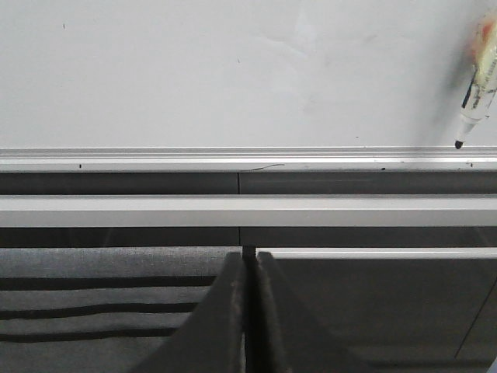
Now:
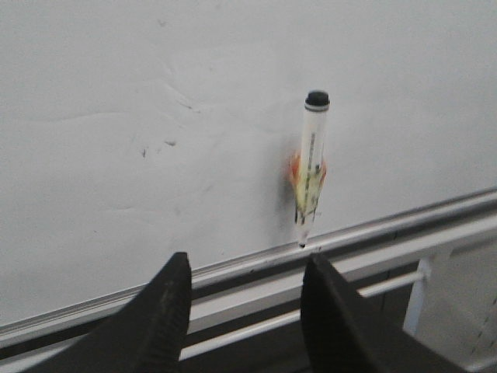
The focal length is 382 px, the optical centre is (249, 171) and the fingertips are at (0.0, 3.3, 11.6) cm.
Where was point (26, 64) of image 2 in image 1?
out of view
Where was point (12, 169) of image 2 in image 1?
out of view
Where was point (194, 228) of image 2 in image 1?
[338, 90]
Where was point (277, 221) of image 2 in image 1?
[433, 112]
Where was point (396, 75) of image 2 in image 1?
out of view
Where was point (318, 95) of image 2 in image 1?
out of view
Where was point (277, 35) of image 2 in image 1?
out of view
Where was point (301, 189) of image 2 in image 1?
[489, 54]
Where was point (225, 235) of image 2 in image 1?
[368, 112]
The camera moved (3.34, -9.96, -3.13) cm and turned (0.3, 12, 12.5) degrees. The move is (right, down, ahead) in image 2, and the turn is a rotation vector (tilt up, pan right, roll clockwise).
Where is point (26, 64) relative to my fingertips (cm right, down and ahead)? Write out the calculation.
Match in image 1: out of view, so can't triangulate
Depth ≈ 19.9 cm
Right of the camera = (x − centre x) × depth ÷ focal length = (26 − 249) × 19.9 ÷ 382 = -11.6 cm
Down from the camera = (y − centre y) × depth ÷ focal length = (64 − 171) × 19.9 ÷ 382 = -5.6 cm
Offset = (right, down, depth) − fingertips = (-11.6, -5.6, 19.9) − (0.0, 3.3, 11.6) = (-11.6, -8.9, 8.3) cm
If I closed now, would that point be between the fingertips? no
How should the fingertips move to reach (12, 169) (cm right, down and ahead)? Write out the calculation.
Match in image 1: out of view, so can't triangulate
Depth ≈ 22.3 cm
Right of the camera = (x − centre x) × depth ÷ focal length = (12 − 249) × 22.3 ÷ 382 = -13.8 cm
Down from the camera = (y − centre y) × depth ÷ focal length = (169 − 171) × 22.3 ÷ 382 = -0.1 cm
Offset = (right, down, depth) − fingertips = (-13.8, -0.1, 22.3) − (0.0, 3.3, 11.6) = (-13.8, -3.4, 10.7) cm
If I closed now, would that point be between the fingertips? no
